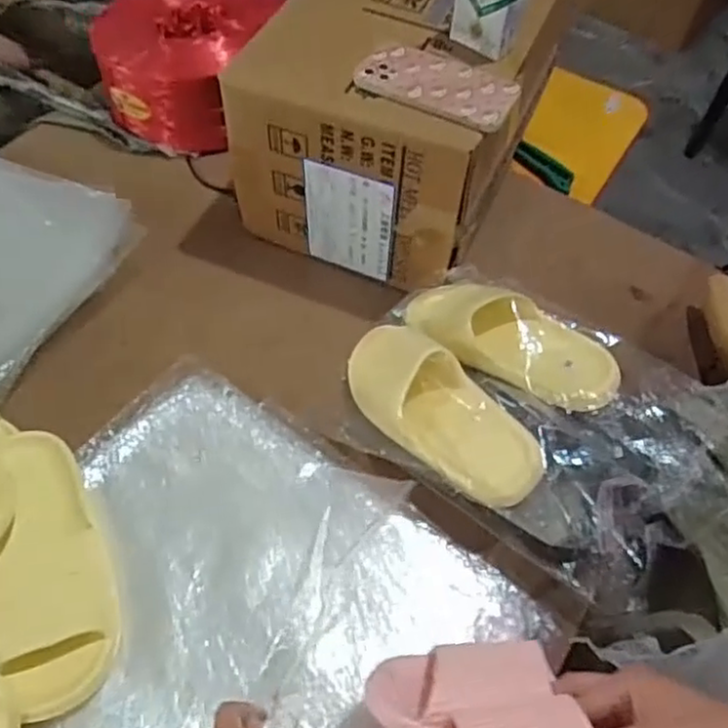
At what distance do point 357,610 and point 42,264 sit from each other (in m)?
0.534

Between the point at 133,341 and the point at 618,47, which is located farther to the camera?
the point at 618,47

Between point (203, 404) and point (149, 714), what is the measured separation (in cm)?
28.8

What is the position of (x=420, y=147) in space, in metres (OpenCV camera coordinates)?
(0.055, -0.210, 0.678)

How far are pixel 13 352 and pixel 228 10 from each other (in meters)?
0.555

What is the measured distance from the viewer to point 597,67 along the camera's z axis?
2.176m

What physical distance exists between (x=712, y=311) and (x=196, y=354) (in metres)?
0.594

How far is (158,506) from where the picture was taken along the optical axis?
676mm

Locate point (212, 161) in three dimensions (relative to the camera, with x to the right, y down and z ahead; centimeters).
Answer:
(-20.6, -27.5, 94.8)

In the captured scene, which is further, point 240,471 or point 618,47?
point 618,47

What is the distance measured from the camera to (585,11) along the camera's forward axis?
2.157 meters

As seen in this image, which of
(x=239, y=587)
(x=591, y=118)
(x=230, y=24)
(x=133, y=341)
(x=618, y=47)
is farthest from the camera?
(x=618, y=47)

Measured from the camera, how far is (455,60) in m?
0.710

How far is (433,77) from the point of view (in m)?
0.695

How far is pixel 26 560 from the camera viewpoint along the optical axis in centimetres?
60.4

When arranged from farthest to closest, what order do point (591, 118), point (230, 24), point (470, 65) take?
point (591, 118) > point (230, 24) > point (470, 65)

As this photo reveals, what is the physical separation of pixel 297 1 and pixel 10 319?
1.584 ft

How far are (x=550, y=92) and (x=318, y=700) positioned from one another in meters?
0.928

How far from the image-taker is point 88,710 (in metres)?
0.574

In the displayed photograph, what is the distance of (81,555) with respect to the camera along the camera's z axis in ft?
2.074

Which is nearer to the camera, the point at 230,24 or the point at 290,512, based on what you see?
the point at 290,512

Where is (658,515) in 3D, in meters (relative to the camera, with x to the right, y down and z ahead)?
(0.291, 0.150, 0.690)

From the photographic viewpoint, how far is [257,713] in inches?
20.64
